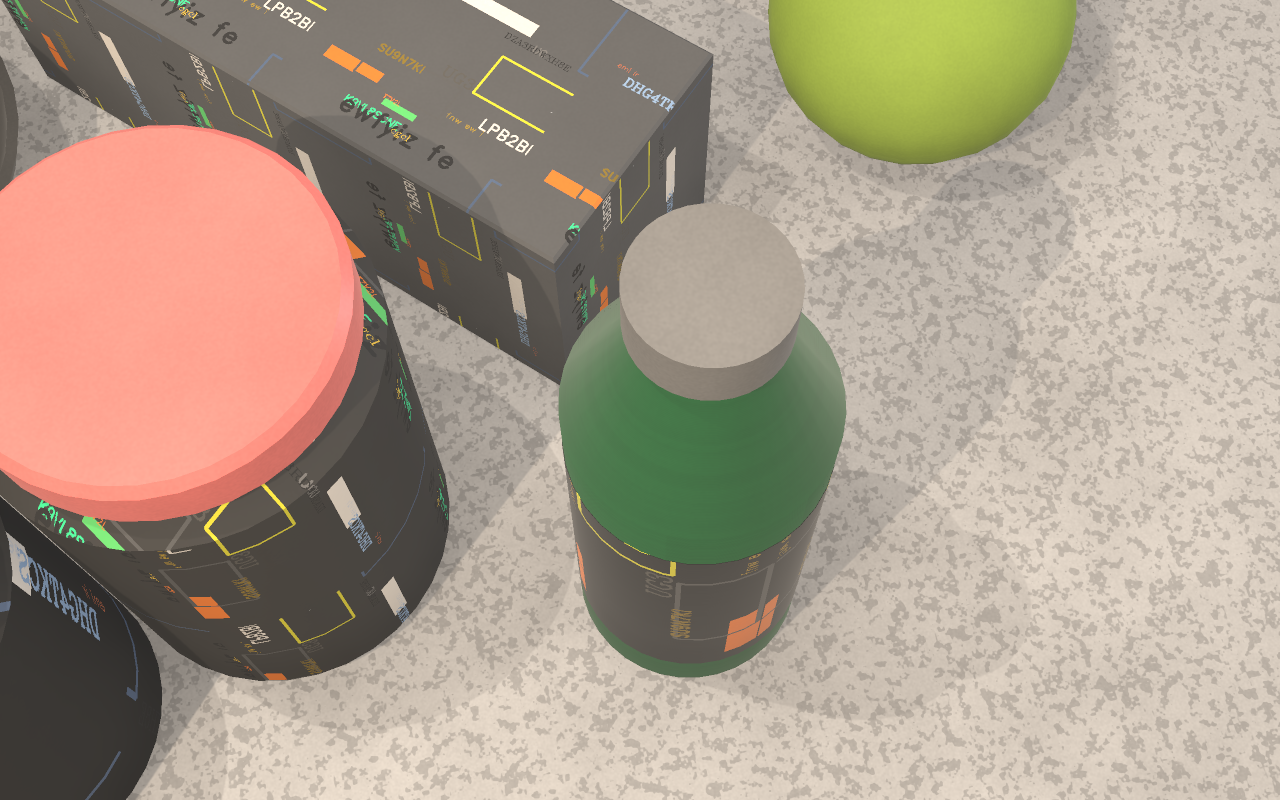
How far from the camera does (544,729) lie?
1.247 feet

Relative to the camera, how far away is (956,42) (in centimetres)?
38.2

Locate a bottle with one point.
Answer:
[699,442]

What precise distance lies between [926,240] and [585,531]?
0.163m

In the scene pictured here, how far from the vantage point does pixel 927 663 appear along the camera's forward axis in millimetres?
386

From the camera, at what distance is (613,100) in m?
0.366

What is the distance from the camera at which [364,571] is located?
0.339 metres

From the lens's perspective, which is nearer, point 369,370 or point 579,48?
point 369,370

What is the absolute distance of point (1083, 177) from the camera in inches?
17.39

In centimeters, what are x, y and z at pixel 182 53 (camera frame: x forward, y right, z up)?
(37.7, -11.1, 8.4)

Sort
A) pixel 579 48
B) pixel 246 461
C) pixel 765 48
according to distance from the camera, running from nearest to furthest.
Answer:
pixel 246 461, pixel 579 48, pixel 765 48

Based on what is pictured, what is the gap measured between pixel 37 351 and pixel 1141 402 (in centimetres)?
27.8

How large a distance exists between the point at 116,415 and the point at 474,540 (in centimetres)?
14.0

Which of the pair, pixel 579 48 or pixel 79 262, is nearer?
pixel 79 262

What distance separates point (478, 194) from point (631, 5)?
0.136 m

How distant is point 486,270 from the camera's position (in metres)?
0.377

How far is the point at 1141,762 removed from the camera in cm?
37.7

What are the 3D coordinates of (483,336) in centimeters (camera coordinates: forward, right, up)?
(41.9, -4.2, 1.7)
